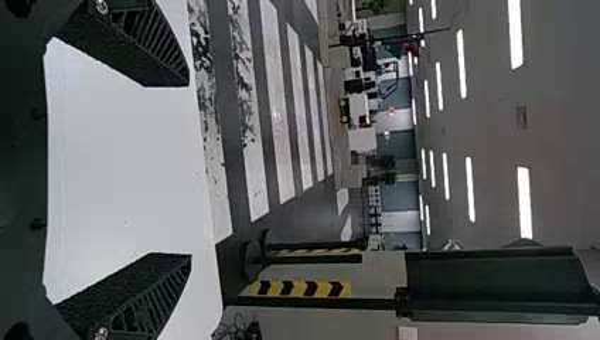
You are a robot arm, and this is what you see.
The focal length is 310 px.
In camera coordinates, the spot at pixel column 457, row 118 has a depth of 6.52 metres.
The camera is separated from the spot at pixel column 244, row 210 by 2.45 metres.
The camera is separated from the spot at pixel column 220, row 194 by 2.12 metres.
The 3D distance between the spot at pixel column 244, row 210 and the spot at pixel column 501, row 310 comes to 1.78 metres.
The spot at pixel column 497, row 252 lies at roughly 1.41 metres from the camera.
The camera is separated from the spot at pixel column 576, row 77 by 2.53 metres.
